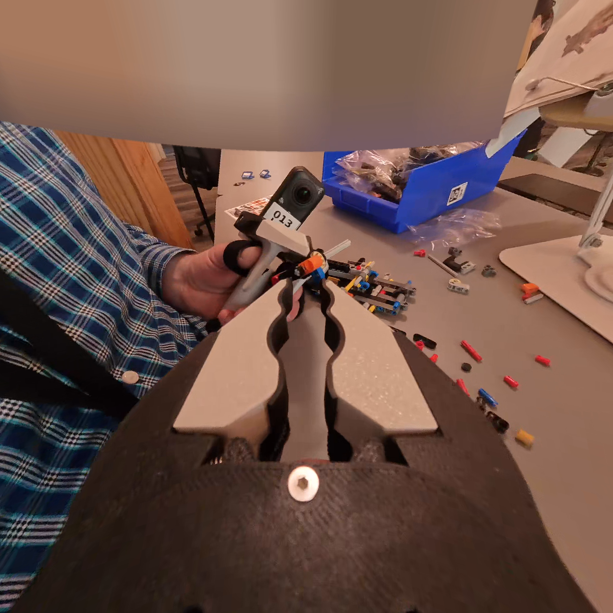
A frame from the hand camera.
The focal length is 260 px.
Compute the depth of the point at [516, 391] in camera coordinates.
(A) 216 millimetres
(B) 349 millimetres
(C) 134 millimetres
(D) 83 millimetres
A
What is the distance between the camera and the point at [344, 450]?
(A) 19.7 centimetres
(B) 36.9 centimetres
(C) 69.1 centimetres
A
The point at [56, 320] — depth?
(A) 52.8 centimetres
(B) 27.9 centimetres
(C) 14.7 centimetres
C
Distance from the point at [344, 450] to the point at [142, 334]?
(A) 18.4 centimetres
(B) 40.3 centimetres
A
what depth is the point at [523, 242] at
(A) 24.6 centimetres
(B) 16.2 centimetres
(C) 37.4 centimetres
C
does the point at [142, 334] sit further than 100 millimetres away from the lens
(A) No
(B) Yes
B
